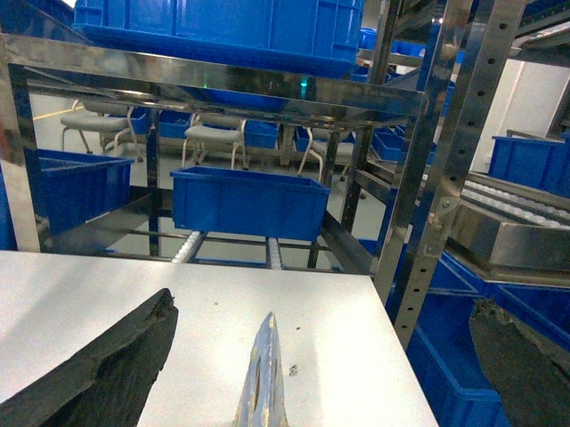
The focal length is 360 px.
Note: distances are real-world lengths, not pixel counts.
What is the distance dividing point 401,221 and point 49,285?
23.21 inches

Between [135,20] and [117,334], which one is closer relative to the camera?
[117,334]

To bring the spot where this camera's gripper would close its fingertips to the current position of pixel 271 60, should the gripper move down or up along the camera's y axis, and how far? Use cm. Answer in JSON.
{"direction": "up", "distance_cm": 26.7}

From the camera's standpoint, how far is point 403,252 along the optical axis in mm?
826

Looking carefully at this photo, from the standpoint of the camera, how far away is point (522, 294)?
50.66 inches

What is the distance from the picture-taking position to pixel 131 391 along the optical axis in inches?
3.15

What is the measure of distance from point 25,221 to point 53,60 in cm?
27.7

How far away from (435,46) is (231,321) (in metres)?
0.51

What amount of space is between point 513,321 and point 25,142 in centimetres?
68.6

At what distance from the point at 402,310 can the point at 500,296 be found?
72.9 cm

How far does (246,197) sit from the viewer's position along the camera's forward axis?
1050 millimetres

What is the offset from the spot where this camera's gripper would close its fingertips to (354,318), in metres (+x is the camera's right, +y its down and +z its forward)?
(0.089, 0.133, 0.468)

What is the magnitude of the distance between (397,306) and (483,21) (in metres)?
0.54

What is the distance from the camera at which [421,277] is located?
728 millimetres

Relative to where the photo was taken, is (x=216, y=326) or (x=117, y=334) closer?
(x=117, y=334)

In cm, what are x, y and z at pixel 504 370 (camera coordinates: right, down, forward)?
(5.2, 3.7, 8.7)

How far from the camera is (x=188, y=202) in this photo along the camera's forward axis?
1045 millimetres

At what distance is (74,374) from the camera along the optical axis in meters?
0.07

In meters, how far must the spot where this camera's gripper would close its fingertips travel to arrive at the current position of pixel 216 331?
0.44

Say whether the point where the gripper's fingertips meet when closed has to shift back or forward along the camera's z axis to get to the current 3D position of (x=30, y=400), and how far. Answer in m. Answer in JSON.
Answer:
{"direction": "back", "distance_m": 0.039}

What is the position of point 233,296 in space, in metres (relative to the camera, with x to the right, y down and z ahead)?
(-0.097, 0.124, 0.582)

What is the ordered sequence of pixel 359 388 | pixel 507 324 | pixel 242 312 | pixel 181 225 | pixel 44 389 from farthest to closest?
pixel 181 225, pixel 242 312, pixel 359 388, pixel 507 324, pixel 44 389

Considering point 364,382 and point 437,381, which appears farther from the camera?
point 437,381

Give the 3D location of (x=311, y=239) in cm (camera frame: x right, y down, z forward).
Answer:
(5.5, 5.8, 109.4)

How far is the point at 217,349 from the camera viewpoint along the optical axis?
0.47 meters

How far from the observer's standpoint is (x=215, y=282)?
609 mm

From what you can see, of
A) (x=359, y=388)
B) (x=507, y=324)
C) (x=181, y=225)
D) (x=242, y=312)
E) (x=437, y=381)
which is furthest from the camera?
(x=181, y=225)
